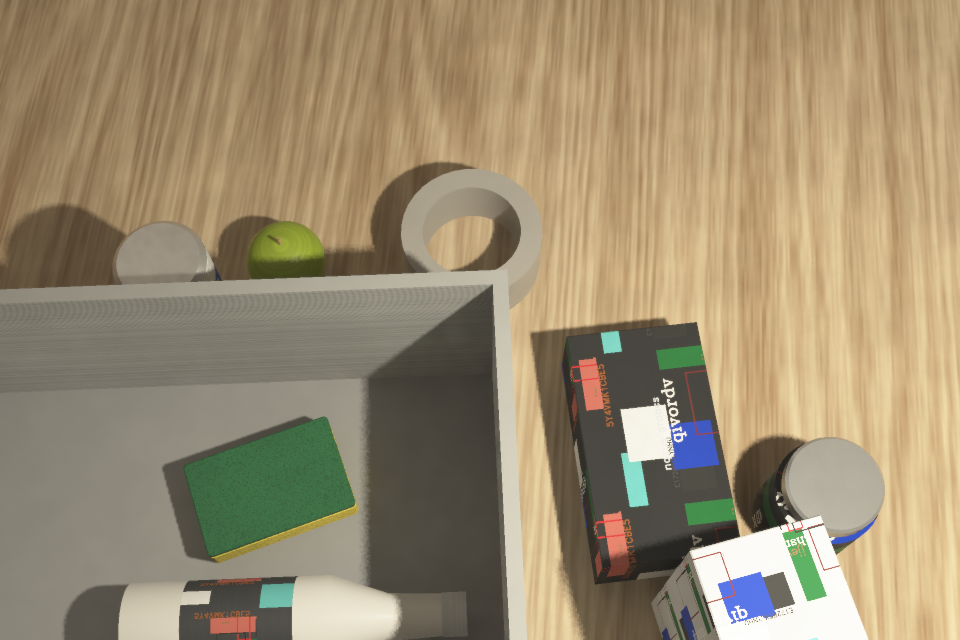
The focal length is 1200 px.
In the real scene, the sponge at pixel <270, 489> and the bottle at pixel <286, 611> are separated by 10.0 centimetres, point to point.
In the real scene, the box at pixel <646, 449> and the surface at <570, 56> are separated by 38.0 centimetres, point to point.
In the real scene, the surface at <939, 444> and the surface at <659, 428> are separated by 22.8 centimetres, point to point.
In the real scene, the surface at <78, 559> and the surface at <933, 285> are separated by 68.9 centimetres, point to point.
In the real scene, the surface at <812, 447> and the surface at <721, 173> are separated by 28.6 centimetres, point to point.
